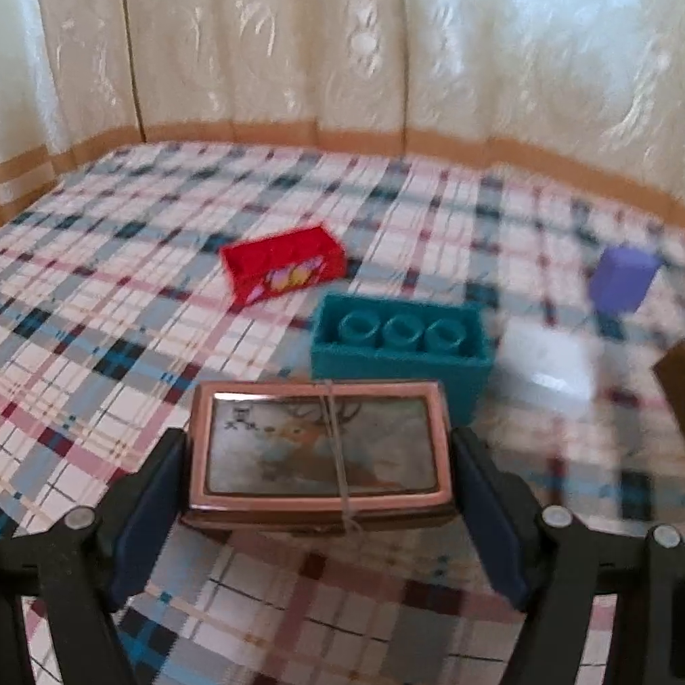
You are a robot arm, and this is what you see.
[request] Does moving the red box at (283, 265) to where the teal block at (401, 346) is mean moving it farther from the camera or closer to the camera?
[reply] Closer
[request] Relative to the red box at (283, 265), which way is the teal block at (401, 346) in the photo: right or left?
[reply] Right
[request] Which direction on screen, down or up, brings the small rose-gold case at (320, 457) to the red box at (283, 265)?
[reply] Up
